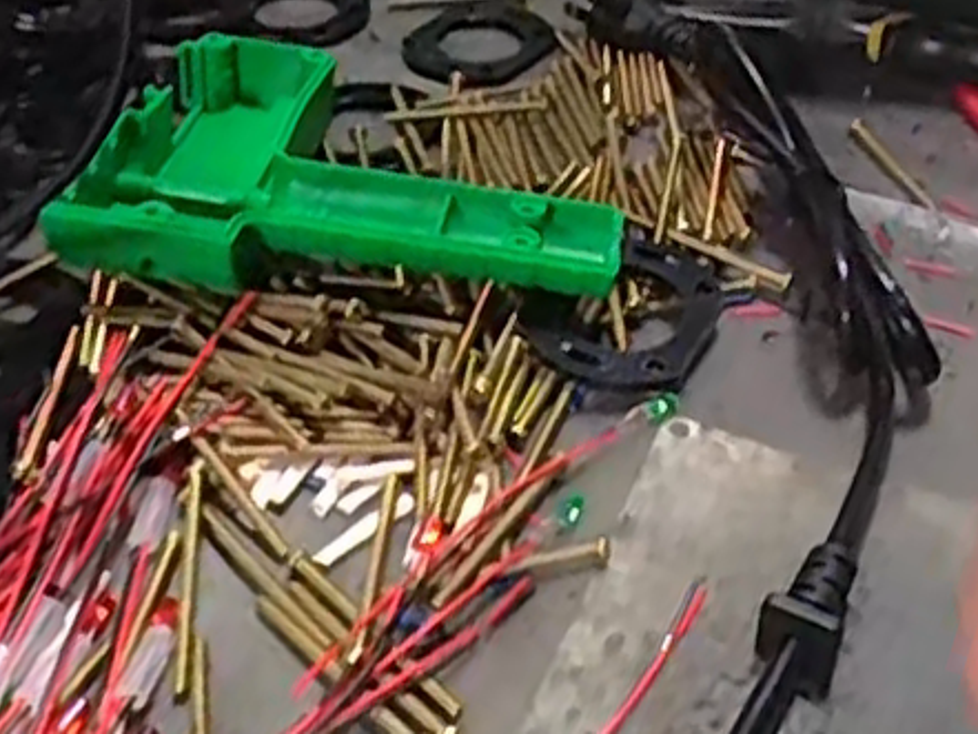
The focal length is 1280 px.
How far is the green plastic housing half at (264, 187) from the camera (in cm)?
38.7
